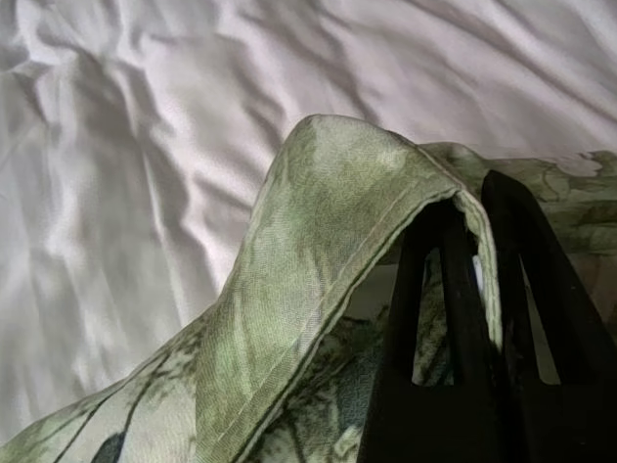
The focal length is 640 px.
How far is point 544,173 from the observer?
34.3 centimetres

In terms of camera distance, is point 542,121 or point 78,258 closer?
point 78,258

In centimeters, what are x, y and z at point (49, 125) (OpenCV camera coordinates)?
(-13.8, -5.7, 37.0)

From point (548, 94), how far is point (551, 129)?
29mm

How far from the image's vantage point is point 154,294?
0.329 metres

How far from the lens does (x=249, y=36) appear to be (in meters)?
0.409

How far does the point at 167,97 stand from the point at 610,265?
0.272 metres

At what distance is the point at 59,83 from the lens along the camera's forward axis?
38.7 cm

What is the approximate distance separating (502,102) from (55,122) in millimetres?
263

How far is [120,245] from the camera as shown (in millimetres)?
339

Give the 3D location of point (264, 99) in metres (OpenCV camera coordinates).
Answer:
(-0.025, -0.079, 0.389)

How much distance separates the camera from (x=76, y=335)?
317mm

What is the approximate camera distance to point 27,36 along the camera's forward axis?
405 millimetres

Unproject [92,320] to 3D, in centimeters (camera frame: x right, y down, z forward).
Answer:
(-10.0, 4.2, 32.1)

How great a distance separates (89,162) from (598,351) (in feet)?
1.049

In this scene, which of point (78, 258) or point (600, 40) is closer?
point (78, 258)

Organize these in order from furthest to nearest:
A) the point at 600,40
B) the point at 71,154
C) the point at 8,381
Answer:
the point at 600,40, the point at 71,154, the point at 8,381

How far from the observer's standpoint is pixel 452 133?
1.249 ft

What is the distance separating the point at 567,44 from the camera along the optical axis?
1.393 feet

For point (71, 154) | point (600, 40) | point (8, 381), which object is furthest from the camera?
point (600, 40)

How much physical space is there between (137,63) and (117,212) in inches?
4.13

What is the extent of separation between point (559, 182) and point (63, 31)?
309 mm

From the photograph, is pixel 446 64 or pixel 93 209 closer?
pixel 93 209
